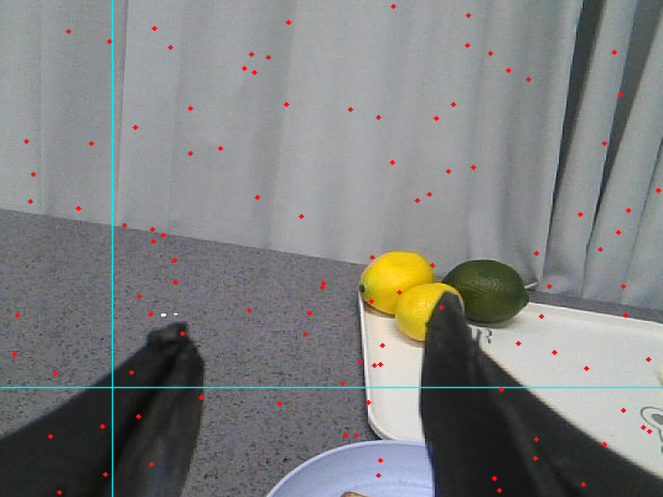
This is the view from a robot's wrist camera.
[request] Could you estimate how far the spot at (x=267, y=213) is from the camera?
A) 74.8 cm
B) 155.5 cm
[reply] A
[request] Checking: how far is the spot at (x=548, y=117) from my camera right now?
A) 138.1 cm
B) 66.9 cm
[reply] B
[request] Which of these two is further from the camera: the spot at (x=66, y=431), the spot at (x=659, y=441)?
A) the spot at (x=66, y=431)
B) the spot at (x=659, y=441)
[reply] B
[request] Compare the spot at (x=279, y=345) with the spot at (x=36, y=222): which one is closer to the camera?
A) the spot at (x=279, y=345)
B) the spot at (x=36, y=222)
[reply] A
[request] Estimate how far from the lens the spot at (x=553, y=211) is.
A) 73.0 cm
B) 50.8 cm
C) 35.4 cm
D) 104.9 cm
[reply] A
